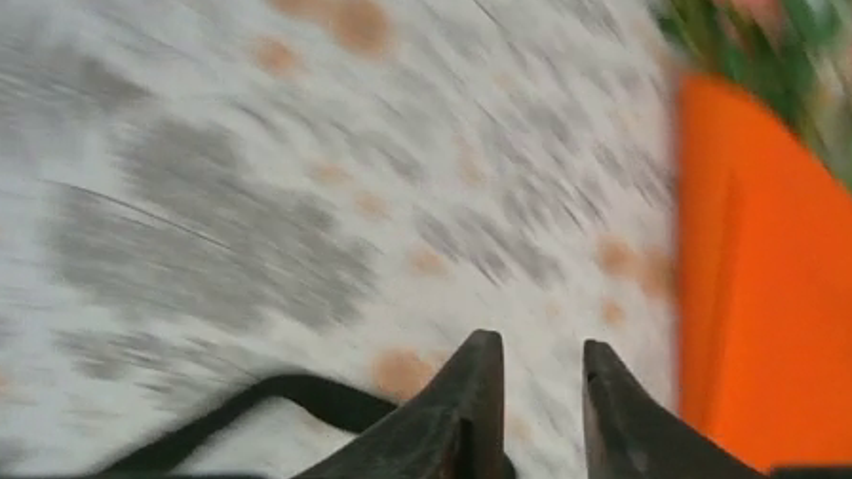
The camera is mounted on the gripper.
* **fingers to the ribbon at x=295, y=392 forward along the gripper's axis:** 11.2 cm.
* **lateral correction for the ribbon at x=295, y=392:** Left: 12.7 cm.
